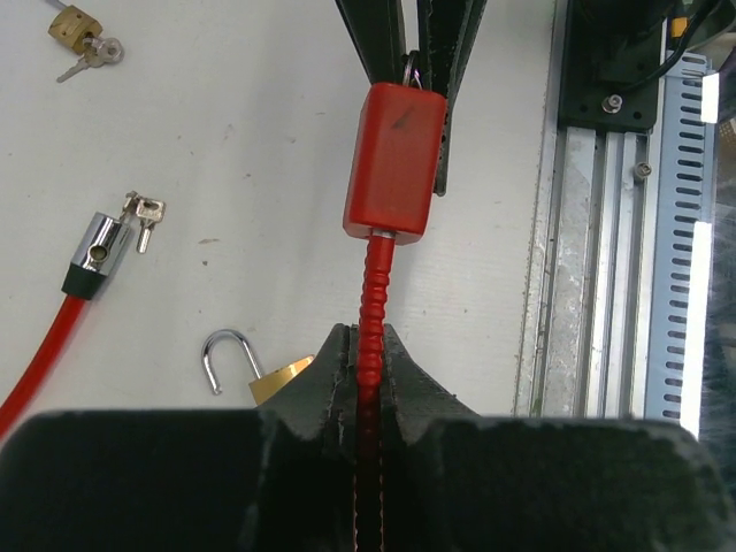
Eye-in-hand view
What distance separates the surface at (588, 317) from the camera, in mm? Just the number.
Answer: 321
How far is the surface at (484, 189) located from the surface at (145, 353), in mm? Just the number.
Answer: 273
Depth of the surface at (500, 297) from the viewer, in mm? Just the number.
Answer: 322
Please determine how far apart the surface at (429, 258) and the surface at (87, 328) are. Give it in mm. Just the number.
Answer: 252
Please verify whether the lens is less than 200mm from the surface at (145, 353).
Answer: no
Range to the surface at (154, 225), in mm? Just the number.
Answer: 334
Camera-to-surface at (429, 258) range, in mm? Just the number.
Answer: 327
Where along the depth axis is the surface at (87, 328), counting from the camera, in mm? Just the number.
Answer: 324
